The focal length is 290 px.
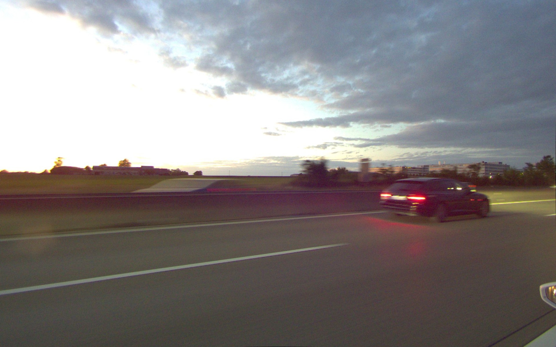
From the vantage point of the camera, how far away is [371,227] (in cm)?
828

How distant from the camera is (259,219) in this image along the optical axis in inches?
378

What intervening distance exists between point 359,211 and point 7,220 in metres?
8.98

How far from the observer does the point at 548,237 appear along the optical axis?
7.46 meters

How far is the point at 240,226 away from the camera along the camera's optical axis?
808 centimetres

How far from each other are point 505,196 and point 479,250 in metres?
17.7

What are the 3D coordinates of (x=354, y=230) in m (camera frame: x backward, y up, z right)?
(-7.90, -1.46, 2.06)

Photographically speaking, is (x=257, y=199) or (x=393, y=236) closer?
(x=393, y=236)

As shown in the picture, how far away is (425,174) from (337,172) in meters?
24.8

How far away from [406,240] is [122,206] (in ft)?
24.5

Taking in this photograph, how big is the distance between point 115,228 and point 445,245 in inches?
320

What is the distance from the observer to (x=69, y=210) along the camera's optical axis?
7.27 meters

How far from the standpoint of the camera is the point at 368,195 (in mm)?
8604

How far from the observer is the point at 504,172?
7319cm

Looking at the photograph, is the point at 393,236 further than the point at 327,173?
No

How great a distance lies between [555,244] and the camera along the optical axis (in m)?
6.59

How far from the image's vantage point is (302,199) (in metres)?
11.0

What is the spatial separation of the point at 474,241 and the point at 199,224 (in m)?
7.14

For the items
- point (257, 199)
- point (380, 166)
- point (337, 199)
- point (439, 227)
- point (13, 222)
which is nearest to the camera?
point (13, 222)

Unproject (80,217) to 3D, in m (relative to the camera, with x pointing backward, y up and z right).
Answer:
(-7.36, -1.04, -5.15)

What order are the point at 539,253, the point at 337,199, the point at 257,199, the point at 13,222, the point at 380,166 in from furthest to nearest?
the point at 380,166 → the point at 337,199 → the point at 257,199 → the point at 13,222 → the point at 539,253

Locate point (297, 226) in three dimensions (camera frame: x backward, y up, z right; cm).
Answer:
(-832, -142, 50)

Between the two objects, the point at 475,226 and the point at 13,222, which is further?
the point at 475,226
